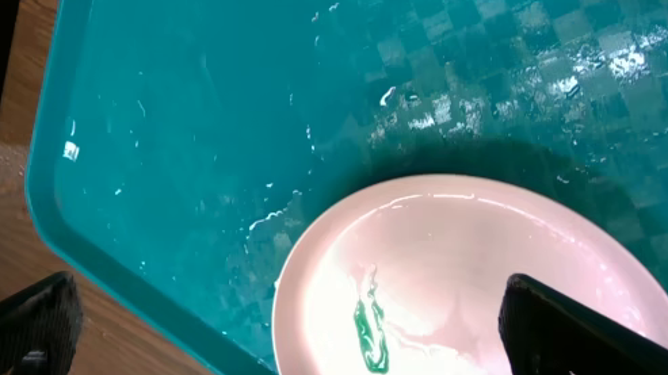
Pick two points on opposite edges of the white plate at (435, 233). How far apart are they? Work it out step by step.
Physical span ≈ 16.9 cm
Edge pixels: (281, 278), (652, 278)
Span in pixels = 652 - 281 = 371 px
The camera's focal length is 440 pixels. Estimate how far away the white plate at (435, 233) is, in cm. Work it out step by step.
Depth = focal length · physical span / span in pixels = 440 · 16.9 / 371 = 20.0 cm
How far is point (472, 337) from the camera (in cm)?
22.2
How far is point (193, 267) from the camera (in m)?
0.295
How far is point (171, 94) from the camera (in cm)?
28.7
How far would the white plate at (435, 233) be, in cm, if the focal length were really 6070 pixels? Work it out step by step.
Depth = focal length · physical span / span in pixels = 6070 · 16.9 / 371 = 276.5 cm
